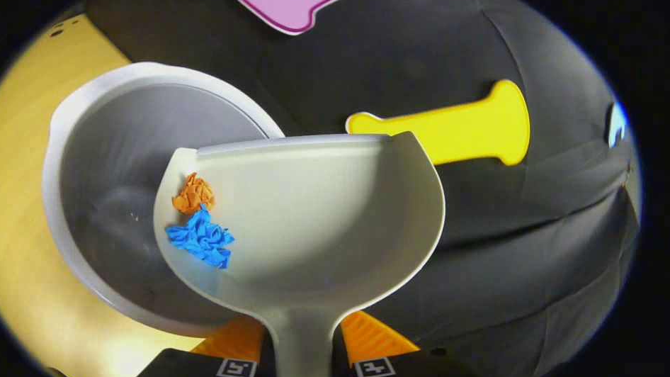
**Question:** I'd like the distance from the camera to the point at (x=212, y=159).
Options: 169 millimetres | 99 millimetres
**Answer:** 169 millimetres

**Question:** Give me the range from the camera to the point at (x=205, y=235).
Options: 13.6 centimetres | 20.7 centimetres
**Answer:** 13.6 centimetres

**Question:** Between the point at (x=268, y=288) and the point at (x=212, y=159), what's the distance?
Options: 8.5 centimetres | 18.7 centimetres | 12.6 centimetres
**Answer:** 12.6 centimetres

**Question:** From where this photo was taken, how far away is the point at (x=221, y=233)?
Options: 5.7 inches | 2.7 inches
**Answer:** 5.7 inches

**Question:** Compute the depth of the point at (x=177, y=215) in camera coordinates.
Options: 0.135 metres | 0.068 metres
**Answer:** 0.135 metres

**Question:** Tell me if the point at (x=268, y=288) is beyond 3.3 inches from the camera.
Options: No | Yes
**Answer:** Yes

